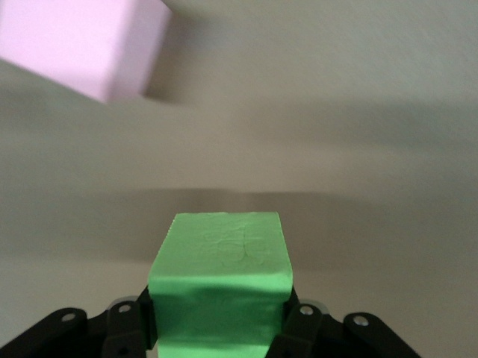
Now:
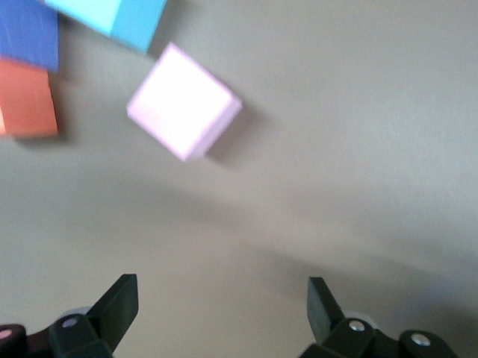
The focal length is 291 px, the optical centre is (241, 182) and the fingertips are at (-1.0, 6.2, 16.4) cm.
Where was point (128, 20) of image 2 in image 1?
out of view
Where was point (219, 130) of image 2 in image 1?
[149, 49]
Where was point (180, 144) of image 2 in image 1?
[87, 74]
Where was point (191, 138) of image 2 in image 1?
[101, 59]
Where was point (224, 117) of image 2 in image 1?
[145, 24]
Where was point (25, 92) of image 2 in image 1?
out of view
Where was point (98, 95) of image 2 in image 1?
out of view
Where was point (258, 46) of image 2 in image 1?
out of view
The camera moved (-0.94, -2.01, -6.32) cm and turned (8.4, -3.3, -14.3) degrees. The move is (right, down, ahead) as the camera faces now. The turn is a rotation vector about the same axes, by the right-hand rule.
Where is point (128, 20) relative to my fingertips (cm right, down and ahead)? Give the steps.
In image 1: out of view, so can't triangulate
Depth ≈ 23.3 cm
Right of the camera ≈ -9.1 cm
Down from the camera ≈ -13.2 cm
Offset = (right, down, depth) - fingertips = (-9.1, -13.2, 23.3) - (-1.0, 6.2, 16.4) = (-8.1, -19.4, 6.9) cm
If I closed now, would that point be between the fingertips? no
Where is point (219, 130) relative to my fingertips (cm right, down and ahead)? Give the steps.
In image 1: (149, 49)
Lens distortion: small
Without the rotation = (149, 49) rotated by (-8.4, 3.3, 14.3) degrees = (200, 84)
Shift in y = 84 - 130 = -46 px
Pixels from centre = 84 - 182 = -98 px
Depth = (focal length · move down - pixels from centre · move ahead) / shift = (291 · (-2.01) - (-98) · (-6.32)) / (-46) = (-584.91 - 619.36) / (-46) = -1204.27 / (-46) = 26.2 cm
Right of the camera = (x - centre x) · depth / focal length = (219 - 241) · 26.2 / 291 = -2.0 cm
Down from the camera = (y - centre y) · depth / focal length = (130 - 182) · 26.2 / 291 = -4.7 cm
Offset = (right, down, depth) - fingertips = (-2.0, -4.7, 26.2) - (-1.0, 6.2, 16.4) = (-1.0, -10.9, 9.8) cm
If I closed now, would that point be between the fingertips? no
